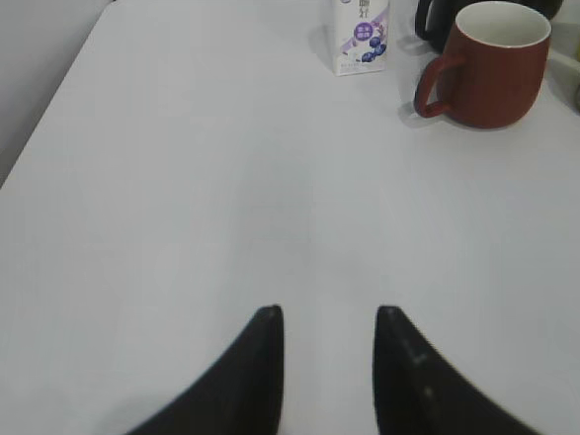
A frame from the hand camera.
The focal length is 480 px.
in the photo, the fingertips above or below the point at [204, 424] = above
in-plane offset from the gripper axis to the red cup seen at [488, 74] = right: 13.7 centimeters and up: 3.3 centimeters
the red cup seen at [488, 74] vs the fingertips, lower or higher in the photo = higher
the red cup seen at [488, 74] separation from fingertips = 34.6 centimeters
